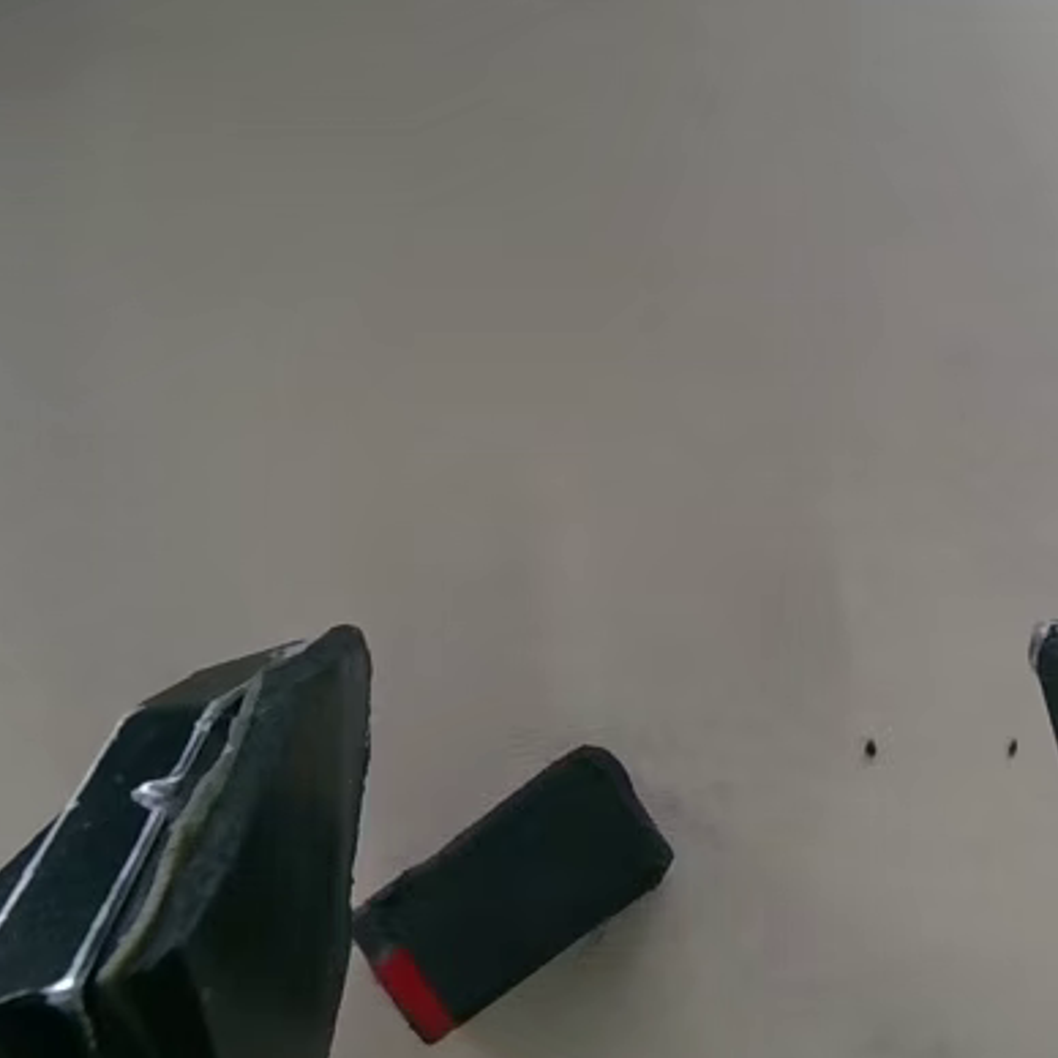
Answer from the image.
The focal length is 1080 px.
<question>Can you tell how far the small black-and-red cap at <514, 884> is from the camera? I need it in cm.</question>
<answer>11.3 centimeters</answer>
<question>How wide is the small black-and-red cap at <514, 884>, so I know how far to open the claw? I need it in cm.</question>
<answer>1.6 centimeters</answer>
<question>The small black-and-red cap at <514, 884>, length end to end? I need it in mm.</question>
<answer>33 millimeters</answer>
